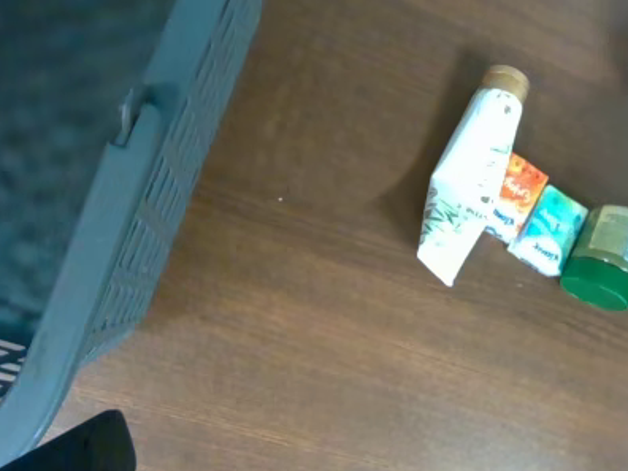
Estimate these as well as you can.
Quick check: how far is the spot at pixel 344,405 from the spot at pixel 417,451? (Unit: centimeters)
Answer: 8.0 cm
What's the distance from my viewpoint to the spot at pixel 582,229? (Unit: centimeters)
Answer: 46.7 cm
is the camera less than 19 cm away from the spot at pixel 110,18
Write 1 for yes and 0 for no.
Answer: 0
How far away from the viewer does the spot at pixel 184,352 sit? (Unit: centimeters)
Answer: 45.5 cm
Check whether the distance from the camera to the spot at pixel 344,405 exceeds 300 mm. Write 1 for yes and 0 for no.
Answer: 1
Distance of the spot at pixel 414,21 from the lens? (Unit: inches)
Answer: 20.5 in
